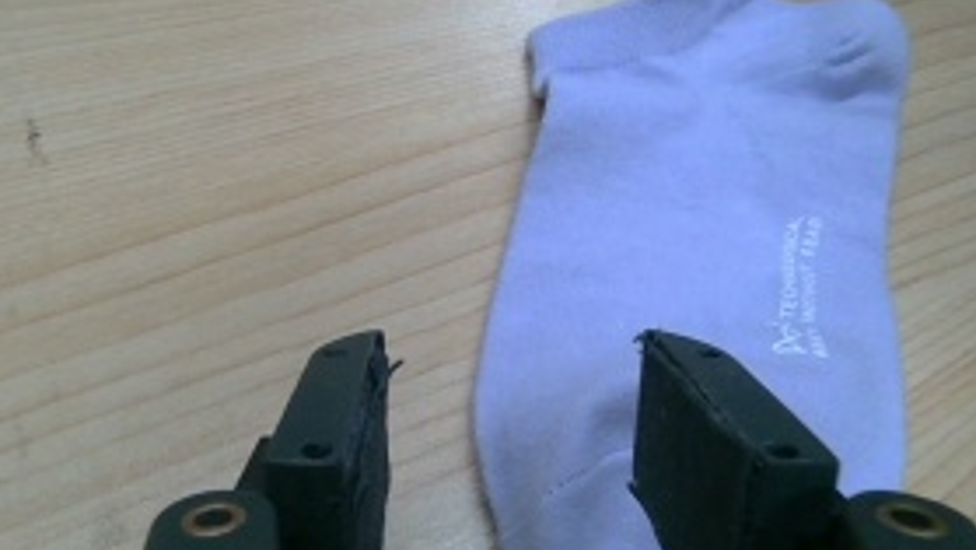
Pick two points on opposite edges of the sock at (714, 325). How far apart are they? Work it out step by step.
Physical size: about 8.4 cm
Opposite edges: (488, 324), (894, 327)
Size in pixels = sqrt((894 - 488)^2 + (327 - 324)^2) = 406 px
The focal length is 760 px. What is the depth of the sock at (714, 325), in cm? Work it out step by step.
Depth = focal length * physical size / size in pixels = 760 * 8.4 / 406 = 15.7 cm
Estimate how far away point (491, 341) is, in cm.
15.1
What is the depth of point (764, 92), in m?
0.189
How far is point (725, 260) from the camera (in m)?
0.165
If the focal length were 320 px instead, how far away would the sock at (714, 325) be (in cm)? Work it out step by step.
Depth = focal length * physical size / size in pixels = 320 * 8.4 / 406 = 6.6 cm
